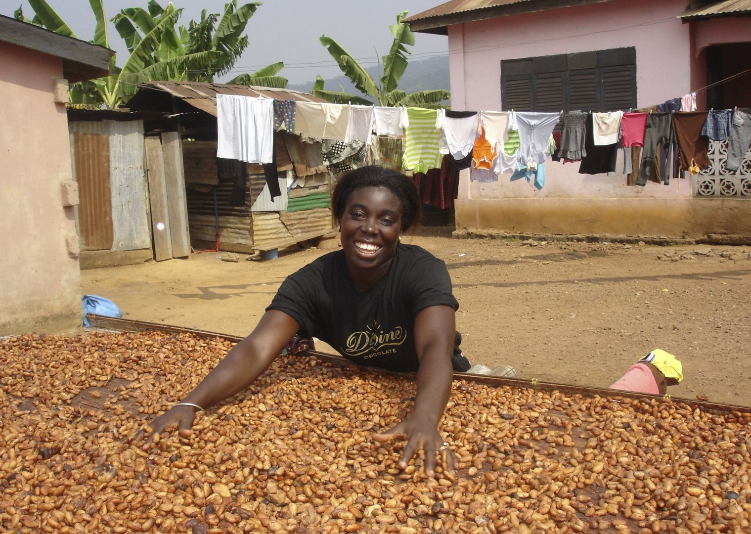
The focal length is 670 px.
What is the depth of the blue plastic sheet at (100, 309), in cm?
629.3
